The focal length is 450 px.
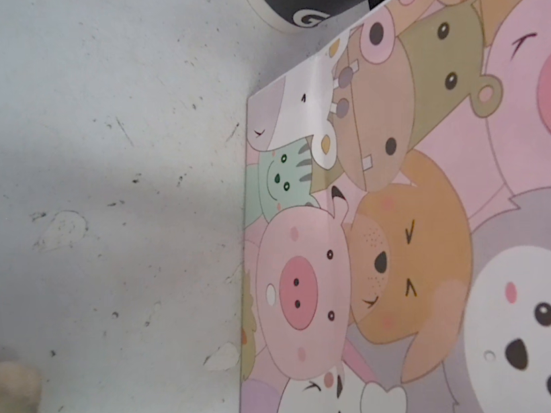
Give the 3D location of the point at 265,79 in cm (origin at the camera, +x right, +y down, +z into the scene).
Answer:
(-0.4, -6.6, 25.7)

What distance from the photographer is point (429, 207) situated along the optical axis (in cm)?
14.0

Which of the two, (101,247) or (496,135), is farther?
(101,247)

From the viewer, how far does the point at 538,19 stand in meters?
0.118

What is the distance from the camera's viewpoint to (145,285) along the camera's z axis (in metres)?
0.195

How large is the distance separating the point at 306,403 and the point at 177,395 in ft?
0.184

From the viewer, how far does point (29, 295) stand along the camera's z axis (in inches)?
6.67

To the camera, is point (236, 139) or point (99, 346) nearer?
point (99, 346)

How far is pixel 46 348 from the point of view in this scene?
0.554 feet

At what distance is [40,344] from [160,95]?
109 millimetres

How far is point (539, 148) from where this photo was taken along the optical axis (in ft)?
0.372

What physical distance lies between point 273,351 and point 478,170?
114 mm

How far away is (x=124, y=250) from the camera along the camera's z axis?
192 millimetres

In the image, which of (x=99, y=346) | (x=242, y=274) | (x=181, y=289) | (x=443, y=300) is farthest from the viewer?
(x=242, y=274)

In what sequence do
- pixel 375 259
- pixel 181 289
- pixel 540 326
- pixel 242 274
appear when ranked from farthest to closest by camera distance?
1. pixel 242 274
2. pixel 181 289
3. pixel 375 259
4. pixel 540 326

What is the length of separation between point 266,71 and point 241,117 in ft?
0.113

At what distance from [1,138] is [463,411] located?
176 millimetres

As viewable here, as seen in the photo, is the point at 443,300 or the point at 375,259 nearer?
the point at 443,300

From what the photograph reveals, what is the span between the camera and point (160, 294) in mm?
198

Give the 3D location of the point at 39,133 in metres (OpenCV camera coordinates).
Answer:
(-0.086, -0.025, 0.182)

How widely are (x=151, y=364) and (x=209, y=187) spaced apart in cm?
7.9

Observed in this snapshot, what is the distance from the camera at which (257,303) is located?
0.693 feet

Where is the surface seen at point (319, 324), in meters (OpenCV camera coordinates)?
(0.018, 0.043, 0.175)
